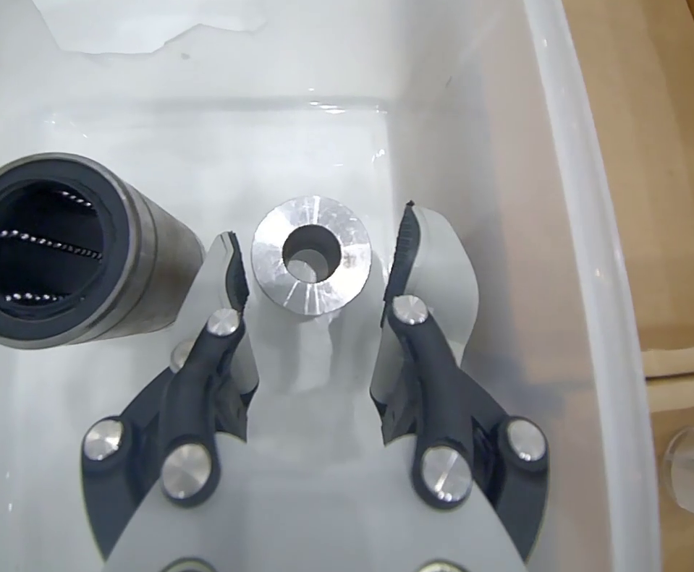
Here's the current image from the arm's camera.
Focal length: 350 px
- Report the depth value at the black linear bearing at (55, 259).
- 10.1 centimetres
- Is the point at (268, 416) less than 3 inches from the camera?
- No
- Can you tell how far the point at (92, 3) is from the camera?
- 9.4 centimetres
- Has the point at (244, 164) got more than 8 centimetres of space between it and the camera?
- Yes
